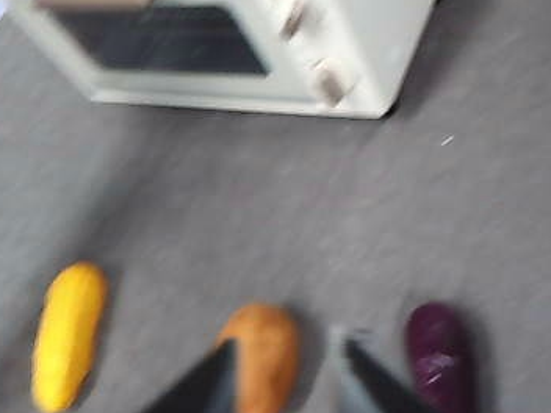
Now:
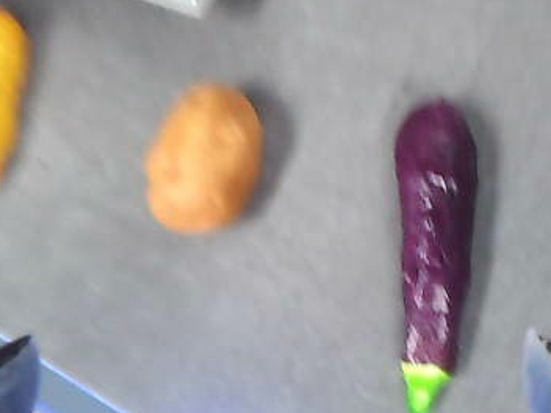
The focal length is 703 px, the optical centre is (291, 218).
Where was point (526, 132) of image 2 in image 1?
[509, 323]
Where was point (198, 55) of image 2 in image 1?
[242, 288]
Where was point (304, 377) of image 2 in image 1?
out of view
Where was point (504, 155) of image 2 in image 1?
[494, 343]
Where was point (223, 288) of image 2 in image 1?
out of view
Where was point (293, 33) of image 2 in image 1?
[317, 265]
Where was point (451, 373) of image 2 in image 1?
out of view
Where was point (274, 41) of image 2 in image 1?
[303, 272]
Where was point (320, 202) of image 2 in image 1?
hidden
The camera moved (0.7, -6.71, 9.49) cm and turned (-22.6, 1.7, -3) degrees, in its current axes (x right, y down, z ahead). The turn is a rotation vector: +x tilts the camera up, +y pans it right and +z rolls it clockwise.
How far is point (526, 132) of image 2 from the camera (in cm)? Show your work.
In image 1: (509, 323)
Lens distortion: small
With the camera's turn undone = (509, 323) rotated by (22.6, -1.7, 3) degrees = (491, 53)
Parallax in y = 53 - 132 = -79 px
Pixels from centre = 53 - 218 = -165 px
Depth = (focal length · move down - pixels from centre · move ahead) / parallax = (703 · (-6.71) - (-165) · 9.49) / (-79) = (-4717.13 - (-1565.85)) / (-79) = -3151.28 / (-79) = 39.9 cm
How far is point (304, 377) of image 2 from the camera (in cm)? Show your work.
In image 1: out of view, so can't triangulate
Depth ≈ 40.6 cm
